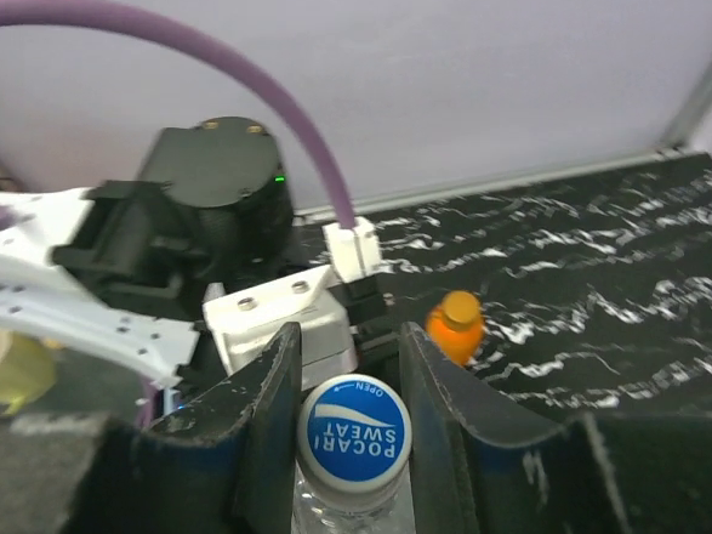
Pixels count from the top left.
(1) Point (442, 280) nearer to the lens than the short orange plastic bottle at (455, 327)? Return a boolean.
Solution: false
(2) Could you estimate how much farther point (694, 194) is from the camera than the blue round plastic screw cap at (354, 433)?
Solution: about 61.1 centimetres
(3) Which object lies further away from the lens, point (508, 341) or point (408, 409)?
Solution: point (508, 341)
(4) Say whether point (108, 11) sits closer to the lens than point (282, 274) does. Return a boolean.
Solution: true
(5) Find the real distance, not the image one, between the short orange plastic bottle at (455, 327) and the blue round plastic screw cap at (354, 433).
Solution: about 42.2 centimetres
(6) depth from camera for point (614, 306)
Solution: about 63.3 centimetres
